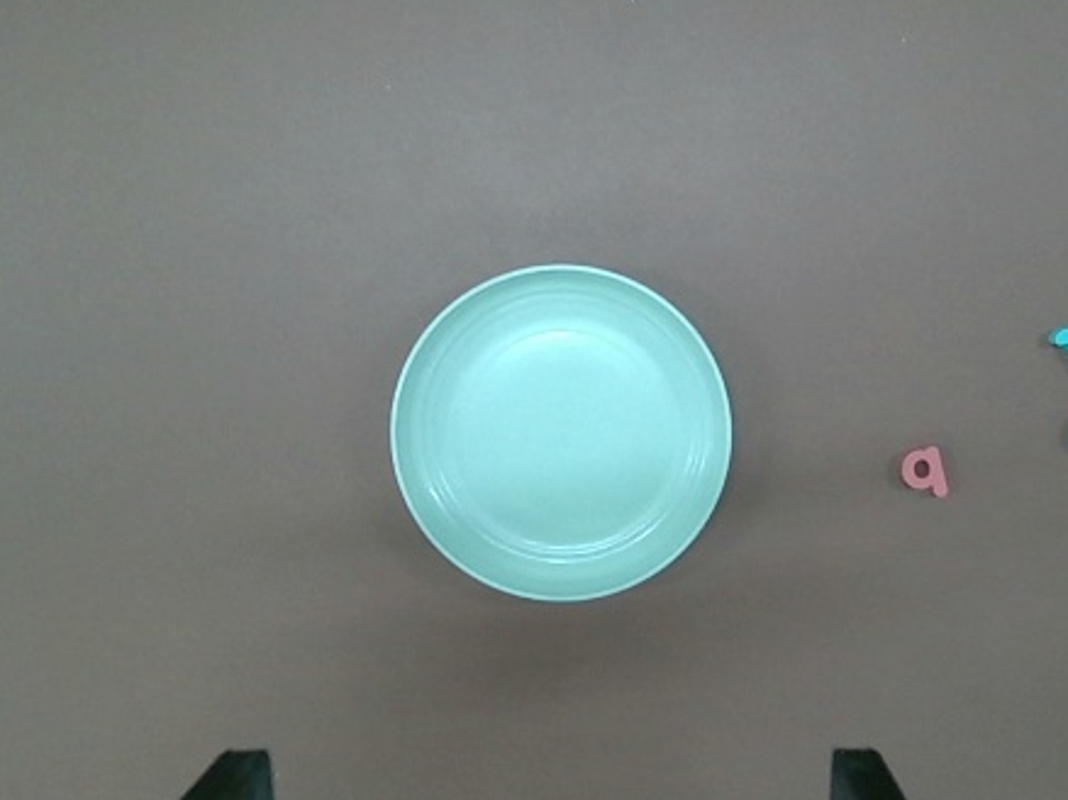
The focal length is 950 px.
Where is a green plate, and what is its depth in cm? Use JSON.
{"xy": [562, 415], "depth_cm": 56.9}
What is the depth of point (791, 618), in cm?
59.2
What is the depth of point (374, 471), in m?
0.575
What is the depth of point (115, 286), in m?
0.558
